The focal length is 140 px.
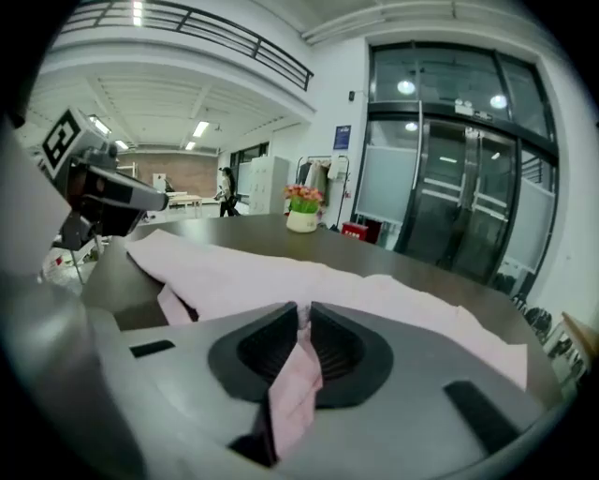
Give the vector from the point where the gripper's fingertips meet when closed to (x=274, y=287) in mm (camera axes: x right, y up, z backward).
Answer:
(-36, -32, -113)

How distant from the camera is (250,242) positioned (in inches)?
15.80

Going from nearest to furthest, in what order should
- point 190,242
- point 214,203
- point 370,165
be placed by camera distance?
point 190,242 → point 370,165 → point 214,203

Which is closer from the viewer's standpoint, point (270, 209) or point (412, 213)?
point (412, 213)

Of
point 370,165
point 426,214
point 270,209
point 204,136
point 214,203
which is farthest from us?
point 214,203

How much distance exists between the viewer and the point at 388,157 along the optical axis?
1954mm

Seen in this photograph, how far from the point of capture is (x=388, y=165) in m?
1.983

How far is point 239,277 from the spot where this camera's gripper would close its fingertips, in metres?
0.159

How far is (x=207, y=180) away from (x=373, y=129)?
21.916 ft

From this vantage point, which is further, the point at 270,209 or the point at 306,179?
the point at 270,209

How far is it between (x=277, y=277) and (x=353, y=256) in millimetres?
254

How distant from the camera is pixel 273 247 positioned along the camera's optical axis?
397mm

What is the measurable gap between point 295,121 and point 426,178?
9.112 ft

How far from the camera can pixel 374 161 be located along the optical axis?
2125mm

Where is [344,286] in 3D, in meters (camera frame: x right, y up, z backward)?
(0.081, -0.096, -0.247)

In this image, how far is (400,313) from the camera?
0.620ft

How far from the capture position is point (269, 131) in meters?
3.306

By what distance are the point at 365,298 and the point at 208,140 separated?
21.659 feet

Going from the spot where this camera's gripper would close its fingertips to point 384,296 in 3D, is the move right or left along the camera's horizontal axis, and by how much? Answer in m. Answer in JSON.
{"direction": "right", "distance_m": 0.160}

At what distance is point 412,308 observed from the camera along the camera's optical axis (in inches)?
7.80

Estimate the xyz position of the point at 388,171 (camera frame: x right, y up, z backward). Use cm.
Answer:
(144.4, 105.0, -200.3)

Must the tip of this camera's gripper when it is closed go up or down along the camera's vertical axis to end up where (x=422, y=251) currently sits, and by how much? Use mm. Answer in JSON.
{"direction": "down", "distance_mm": 212}

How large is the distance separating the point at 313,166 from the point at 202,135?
4.459 m

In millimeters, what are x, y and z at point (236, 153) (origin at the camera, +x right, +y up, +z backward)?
(-2789, 3491, -5264)

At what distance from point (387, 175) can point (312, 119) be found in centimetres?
183.1

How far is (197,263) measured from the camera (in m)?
0.237

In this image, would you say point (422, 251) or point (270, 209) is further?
point (270, 209)
